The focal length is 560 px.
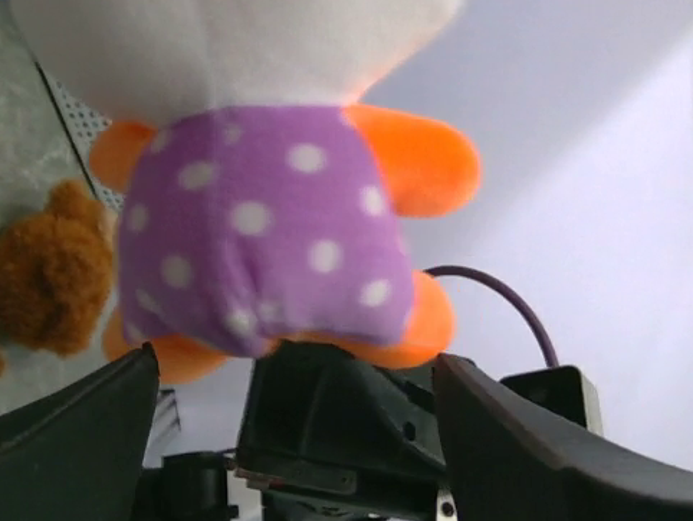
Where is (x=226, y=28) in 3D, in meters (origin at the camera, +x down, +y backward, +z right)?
(-0.050, -0.122, -0.026)

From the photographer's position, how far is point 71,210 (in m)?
0.46

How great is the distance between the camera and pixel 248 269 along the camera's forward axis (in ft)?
0.41

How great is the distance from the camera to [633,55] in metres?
0.87

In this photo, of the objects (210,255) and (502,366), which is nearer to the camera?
(210,255)

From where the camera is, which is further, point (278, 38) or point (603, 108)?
point (603, 108)

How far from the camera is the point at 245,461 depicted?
20.7 centimetres

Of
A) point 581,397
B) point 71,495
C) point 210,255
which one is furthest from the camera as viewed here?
point 581,397

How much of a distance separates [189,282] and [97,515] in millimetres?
52

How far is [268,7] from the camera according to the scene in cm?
12.1

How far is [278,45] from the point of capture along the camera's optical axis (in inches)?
4.94

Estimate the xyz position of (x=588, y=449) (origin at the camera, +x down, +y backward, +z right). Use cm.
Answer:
(2.8, -8.3, 3.6)

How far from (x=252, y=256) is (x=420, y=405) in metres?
0.12

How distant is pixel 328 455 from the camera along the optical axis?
0.689ft

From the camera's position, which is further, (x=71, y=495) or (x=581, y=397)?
(x=581, y=397)

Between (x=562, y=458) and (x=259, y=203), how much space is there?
7.9 centimetres

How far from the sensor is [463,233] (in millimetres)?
881

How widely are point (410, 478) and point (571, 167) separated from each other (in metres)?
0.76

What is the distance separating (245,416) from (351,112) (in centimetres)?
11.8

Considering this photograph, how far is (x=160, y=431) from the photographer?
31.08 inches

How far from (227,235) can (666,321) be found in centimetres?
94.7

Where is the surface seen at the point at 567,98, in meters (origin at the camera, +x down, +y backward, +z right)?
(-0.240, -0.868, 0.328)

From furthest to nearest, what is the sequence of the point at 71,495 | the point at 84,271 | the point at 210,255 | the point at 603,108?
the point at 603,108, the point at 84,271, the point at 210,255, the point at 71,495
